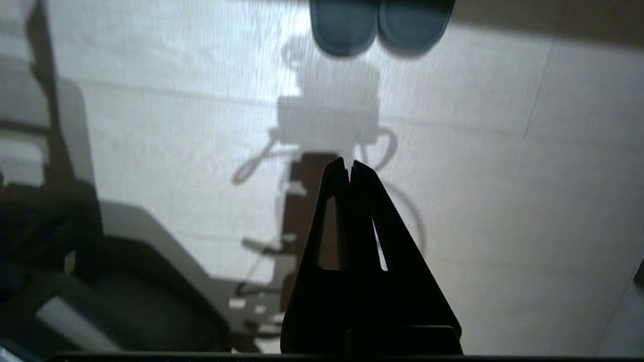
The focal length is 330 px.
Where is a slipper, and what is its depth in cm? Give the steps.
Location: (343, 18)
Edge pixels: (312, 27), (377, 27)
Apparent size = 377 − 312 = 65 px
Physical size ≈ 7.6 cm
Depth = focal length × physical size / apparent size = 330 × 7.6 / 65 = 38.6 cm
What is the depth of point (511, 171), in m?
0.443
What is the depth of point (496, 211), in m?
0.459
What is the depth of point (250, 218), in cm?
45.5
